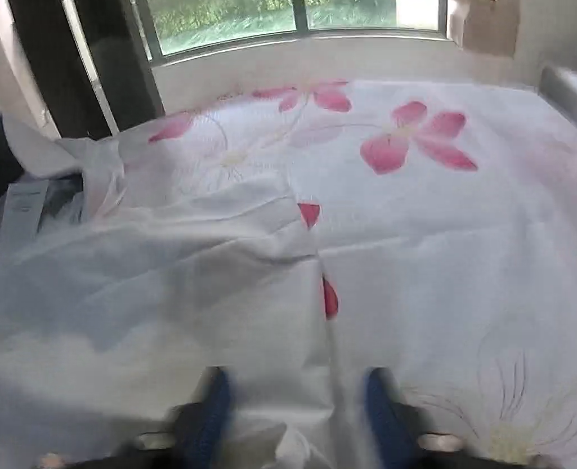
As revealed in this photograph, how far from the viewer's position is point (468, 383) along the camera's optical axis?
114 millimetres

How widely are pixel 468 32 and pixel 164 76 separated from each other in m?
1.531

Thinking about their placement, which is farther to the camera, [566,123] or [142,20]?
[142,20]

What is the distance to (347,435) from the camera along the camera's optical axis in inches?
4.16

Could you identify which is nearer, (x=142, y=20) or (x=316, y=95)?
(x=316, y=95)

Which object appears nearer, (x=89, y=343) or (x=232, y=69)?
(x=89, y=343)

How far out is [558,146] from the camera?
223 mm

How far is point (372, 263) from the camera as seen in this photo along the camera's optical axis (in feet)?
0.544

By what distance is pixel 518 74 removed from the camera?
1.455 m

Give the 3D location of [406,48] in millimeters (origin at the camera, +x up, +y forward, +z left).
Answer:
(959, 1499, -569)

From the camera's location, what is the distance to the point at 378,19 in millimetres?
1523

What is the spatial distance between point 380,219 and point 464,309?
0.227 ft

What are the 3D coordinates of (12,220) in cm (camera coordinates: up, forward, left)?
(2.1, 20.4, 21.1)

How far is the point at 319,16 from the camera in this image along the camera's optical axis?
4.950 ft

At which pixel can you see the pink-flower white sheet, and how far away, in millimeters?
(442, 232), 173 millimeters

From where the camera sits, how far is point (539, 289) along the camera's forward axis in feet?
0.448

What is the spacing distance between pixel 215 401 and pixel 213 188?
167mm

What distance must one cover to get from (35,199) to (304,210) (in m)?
0.193
